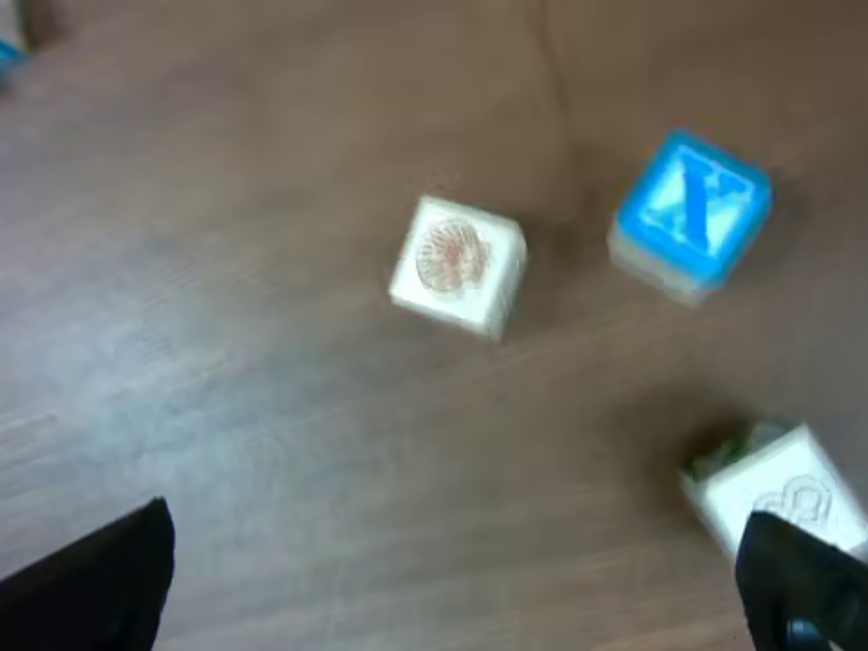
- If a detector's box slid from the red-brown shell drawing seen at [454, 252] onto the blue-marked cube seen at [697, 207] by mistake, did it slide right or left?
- right
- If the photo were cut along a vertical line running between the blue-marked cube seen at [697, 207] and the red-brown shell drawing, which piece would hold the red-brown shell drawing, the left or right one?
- left
